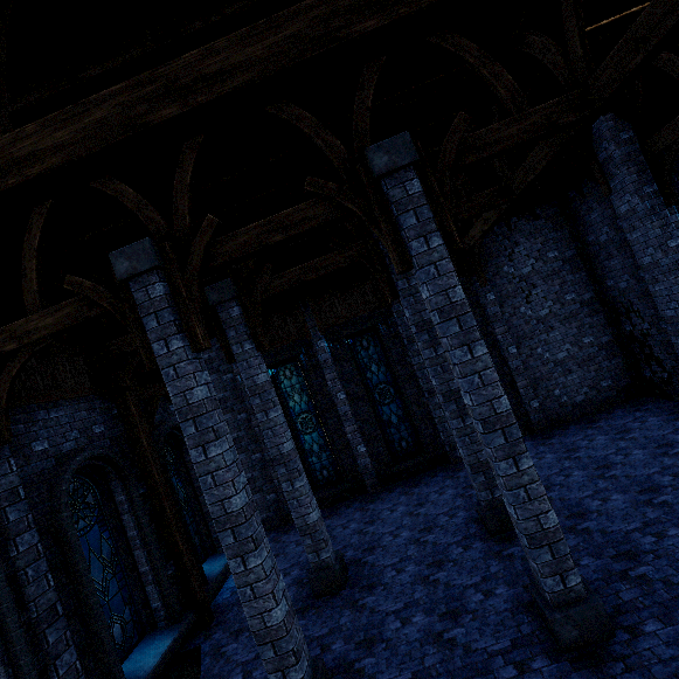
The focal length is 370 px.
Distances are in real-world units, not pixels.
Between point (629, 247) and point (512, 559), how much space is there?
9.06 m

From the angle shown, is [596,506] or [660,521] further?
[596,506]

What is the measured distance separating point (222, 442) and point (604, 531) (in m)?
6.95

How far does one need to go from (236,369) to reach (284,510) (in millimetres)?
5186

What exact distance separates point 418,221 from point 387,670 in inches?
263

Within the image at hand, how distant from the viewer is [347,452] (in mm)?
13214

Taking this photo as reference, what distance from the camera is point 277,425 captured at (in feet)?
27.5

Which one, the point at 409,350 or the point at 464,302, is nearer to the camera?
the point at 464,302

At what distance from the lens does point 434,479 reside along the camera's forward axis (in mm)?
12004

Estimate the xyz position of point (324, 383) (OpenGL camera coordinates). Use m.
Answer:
(-0.53, -1.60, -13.36)

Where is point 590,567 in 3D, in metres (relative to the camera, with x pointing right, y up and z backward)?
(4.12, -3.73, -6.01)

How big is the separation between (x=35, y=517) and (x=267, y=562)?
4142 mm

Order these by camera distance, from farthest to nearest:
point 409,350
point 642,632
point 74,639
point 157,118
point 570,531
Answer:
point 409,350 → point 570,531 → point 74,639 → point 642,632 → point 157,118

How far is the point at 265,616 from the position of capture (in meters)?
5.19

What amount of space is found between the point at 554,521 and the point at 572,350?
30.2 feet

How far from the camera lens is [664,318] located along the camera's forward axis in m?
9.74

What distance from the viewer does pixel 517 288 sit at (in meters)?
12.6

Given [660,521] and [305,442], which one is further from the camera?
[305,442]

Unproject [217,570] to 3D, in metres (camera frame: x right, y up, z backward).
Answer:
(-3.21, -6.14, -9.98)

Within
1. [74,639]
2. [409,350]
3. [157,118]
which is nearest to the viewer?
[157,118]

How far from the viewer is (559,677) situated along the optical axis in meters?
4.54

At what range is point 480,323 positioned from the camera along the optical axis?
12909 mm

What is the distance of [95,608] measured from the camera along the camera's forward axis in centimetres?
646
